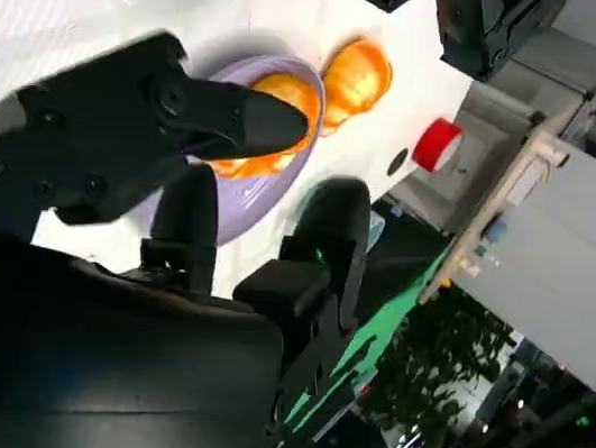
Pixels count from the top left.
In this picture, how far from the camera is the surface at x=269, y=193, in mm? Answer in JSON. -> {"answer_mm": 465}
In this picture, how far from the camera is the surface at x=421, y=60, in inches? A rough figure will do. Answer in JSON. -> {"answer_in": 23}
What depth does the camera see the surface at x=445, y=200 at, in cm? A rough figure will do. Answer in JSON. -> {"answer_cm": 220}
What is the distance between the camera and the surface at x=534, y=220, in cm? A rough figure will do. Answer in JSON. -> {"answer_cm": 206}
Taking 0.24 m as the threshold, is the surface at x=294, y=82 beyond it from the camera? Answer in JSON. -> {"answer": true}
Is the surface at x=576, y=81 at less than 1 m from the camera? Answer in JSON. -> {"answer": false}
